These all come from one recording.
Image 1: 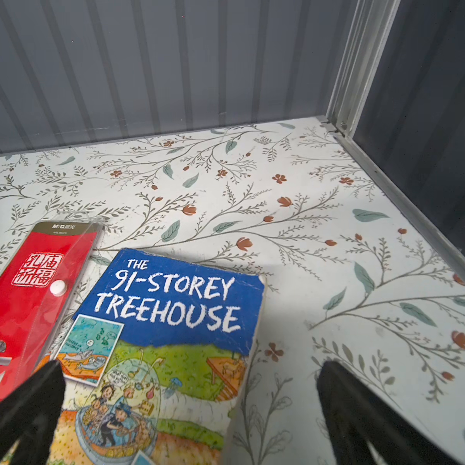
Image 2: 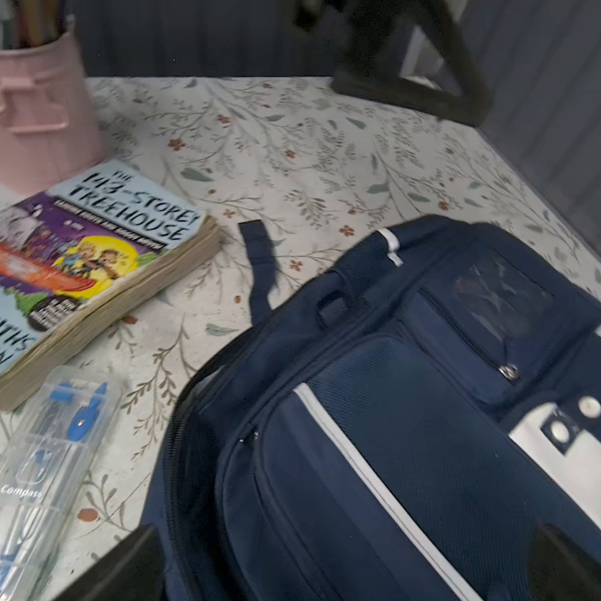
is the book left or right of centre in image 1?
left
